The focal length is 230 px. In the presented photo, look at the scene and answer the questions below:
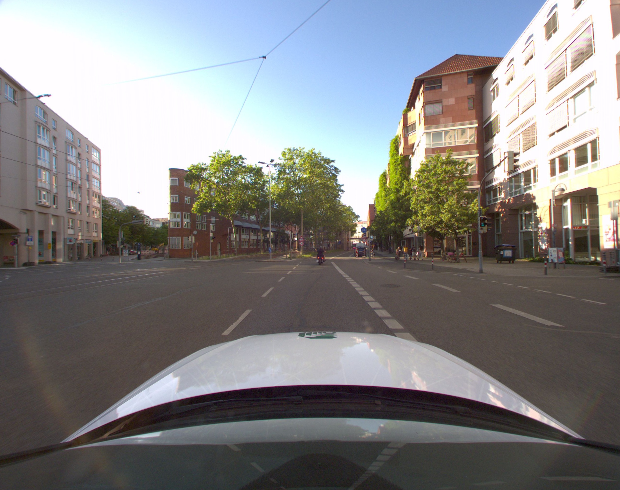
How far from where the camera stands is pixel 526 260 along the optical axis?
1940 centimetres

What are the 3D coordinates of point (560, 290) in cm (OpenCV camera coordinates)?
(759, 144, 716)

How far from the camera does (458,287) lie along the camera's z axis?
7.81m

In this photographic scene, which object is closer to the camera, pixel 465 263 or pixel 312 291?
pixel 312 291

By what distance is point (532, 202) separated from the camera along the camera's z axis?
66.6 ft

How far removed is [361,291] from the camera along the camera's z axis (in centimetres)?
734

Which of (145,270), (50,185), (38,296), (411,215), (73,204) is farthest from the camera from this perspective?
(73,204)

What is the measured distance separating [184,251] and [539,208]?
172 ft

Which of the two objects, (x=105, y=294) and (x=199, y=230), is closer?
(x=105, y=294)

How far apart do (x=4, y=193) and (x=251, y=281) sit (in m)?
34.9

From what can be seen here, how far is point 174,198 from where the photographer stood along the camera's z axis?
4603 centimetres

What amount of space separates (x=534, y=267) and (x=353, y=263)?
1190 cm

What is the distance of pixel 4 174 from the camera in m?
25.0

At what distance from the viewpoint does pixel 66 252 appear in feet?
112

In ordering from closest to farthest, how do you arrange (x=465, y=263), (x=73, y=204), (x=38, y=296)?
(x=38, y=296), (x=465, y=263), (x=73, y=204)

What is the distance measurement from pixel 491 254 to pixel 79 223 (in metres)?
59.5

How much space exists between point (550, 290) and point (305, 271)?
10.8m

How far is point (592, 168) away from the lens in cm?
1472

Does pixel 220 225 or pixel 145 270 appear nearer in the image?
pixel 145 270

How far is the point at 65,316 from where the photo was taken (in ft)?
17.2

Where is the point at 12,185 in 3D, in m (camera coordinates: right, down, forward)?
(-33.78, -6.43, 25.97)

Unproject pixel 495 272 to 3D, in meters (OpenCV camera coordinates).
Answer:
(9.60, 1.52, 12.30)

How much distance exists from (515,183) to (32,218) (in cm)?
5391
